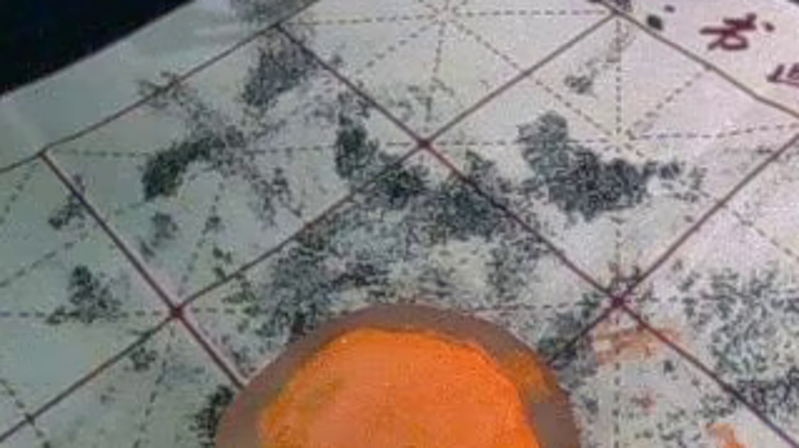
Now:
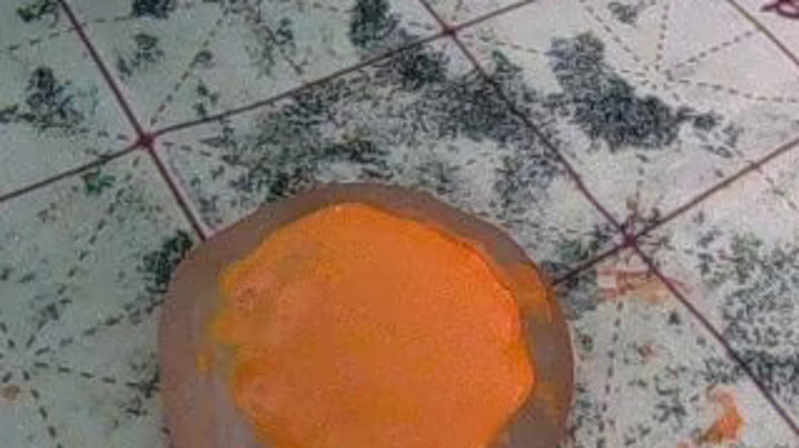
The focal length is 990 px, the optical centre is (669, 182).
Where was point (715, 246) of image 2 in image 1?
[696, 288]
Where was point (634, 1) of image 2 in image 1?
[588, 70]
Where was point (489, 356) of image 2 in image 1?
[499, 443]
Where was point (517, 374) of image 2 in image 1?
out of view
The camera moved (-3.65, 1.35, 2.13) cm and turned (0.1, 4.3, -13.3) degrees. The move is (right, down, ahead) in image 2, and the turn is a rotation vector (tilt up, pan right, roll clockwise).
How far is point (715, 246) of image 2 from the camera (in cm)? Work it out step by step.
Match in image 1: (696, 288)
Lens distortion: small
Corrected for the turn = (696, 288) rotated by (-0.1, -4.3, 13.3) degrees = (597, 285)
Disparity in x = 597 − 715 = -118 px
Pixels from centre = 597 − 669 = -72 px
Depth = (focal length × move right − pixels from centre × move ahead) / disparity = (990 × (-3.65) − (-72) × 2.13) / (-118) = (-3613.5 − (-153.36)) / (-118) = -3460.14 / (-118) = 29.3 cm
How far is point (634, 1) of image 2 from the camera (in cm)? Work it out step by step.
Match in image 1: (588, 70)
Lens distortion: small
Corrected for the turn = (588, 70) rotated by (-0.1, -4.3, 13.3) degrees = (541, 46)
Disparity in x = 541 − 634 = -93 px
Pixels from centre = 541 − 669 = -128 px
Depth = (focal length × move right − pixels from centre × move ahead) / disparity = (990 × (-3.65) − (-128) × 2.13) / (-93) = (-3613.5 − (-272.64)) / (-93) = -3340.86 / (-93) = 35.9 cm
